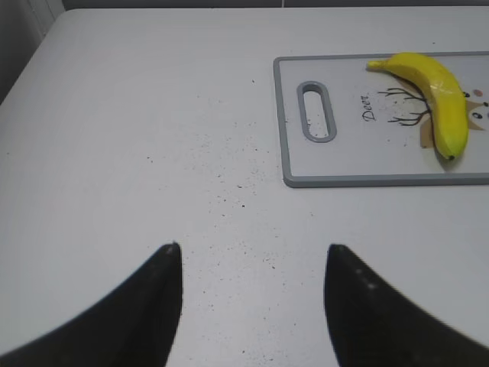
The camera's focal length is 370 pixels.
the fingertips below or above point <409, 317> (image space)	above
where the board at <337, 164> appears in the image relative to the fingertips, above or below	above
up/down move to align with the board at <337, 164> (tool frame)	down 0.066 metres
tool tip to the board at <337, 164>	0.315 metres
